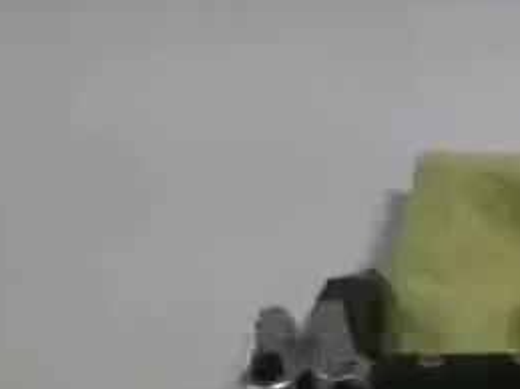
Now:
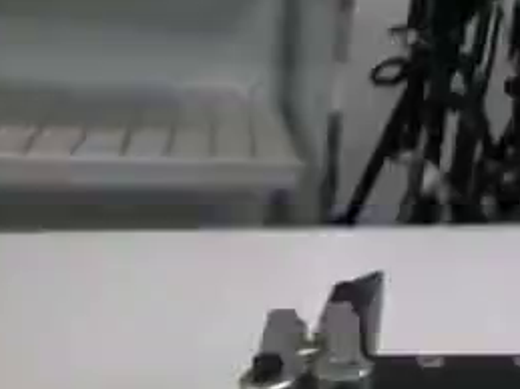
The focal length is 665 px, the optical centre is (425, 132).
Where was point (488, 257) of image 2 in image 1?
out of view
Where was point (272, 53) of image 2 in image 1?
out of view
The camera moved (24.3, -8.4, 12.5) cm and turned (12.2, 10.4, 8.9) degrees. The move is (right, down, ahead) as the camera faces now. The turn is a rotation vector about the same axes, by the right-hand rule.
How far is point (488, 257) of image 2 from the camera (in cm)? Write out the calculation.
In image 1: out of view, so can't triangulate
Estimated depth ≈ 58.2 cm
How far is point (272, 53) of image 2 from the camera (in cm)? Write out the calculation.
In image 1: out of view, so can't triangulate
Estimated depth ≈ 124.4 cm
